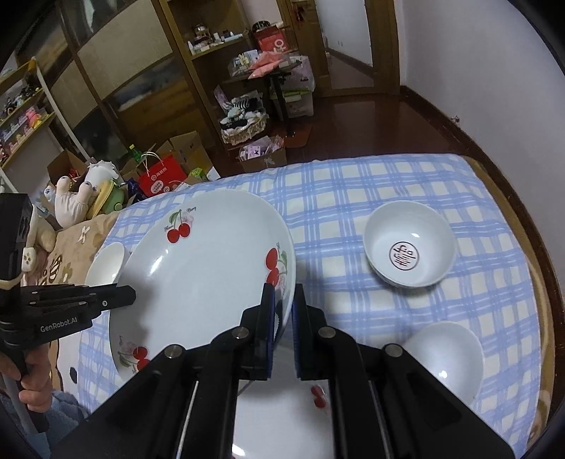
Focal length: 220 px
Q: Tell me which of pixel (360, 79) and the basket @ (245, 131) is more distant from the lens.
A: Pixel (360, 79), I'd say.
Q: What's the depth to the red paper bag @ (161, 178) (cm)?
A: Roughly 94.5 centimetres from the viewpoint.
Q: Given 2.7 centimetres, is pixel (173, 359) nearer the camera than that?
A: No.
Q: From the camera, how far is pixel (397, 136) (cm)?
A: Pixel (397, 136) sits about 114.0 centimetres away.
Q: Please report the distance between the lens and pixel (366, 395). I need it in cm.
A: Somewhere near 4.5 centimetres.
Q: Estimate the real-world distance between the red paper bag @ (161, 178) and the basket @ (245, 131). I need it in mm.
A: Just about 527 millimetres.
